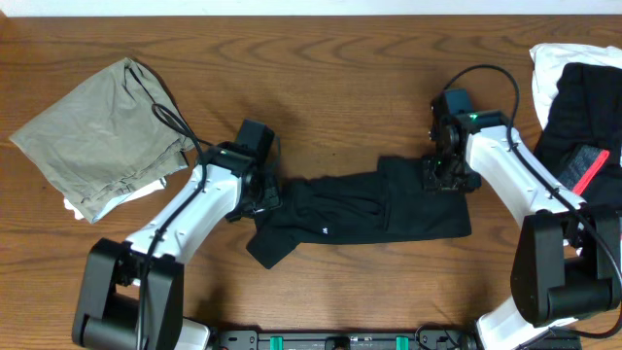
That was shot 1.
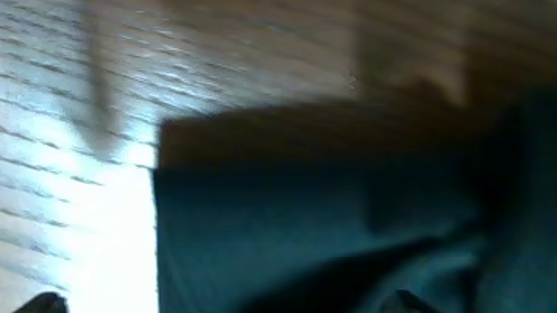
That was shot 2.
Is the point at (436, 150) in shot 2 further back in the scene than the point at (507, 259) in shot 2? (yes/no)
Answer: yes
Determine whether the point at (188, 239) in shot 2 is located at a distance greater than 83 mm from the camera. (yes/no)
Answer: yes
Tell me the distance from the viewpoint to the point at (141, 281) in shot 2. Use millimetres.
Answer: 135
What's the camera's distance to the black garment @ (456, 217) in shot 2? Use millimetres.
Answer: 113
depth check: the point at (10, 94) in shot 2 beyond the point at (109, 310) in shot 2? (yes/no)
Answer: no
